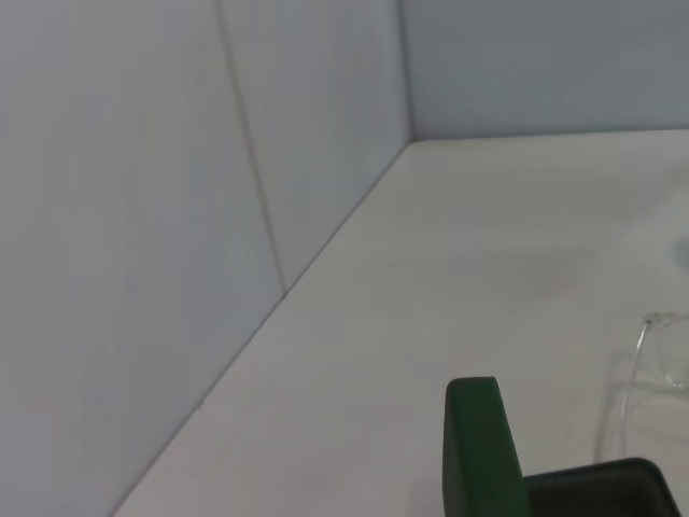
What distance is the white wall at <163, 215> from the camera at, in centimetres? 42.0 cm, roughly.
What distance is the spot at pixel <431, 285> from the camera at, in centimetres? 55.7 cm, roughly.
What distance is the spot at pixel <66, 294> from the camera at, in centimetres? 35.5 cm, roughly.
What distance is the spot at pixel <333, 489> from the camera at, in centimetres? 38.7 cm, roughly.
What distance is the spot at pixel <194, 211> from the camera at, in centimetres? 44.8 cm, roughly.
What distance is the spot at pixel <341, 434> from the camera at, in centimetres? 42.5 cm, roughly.
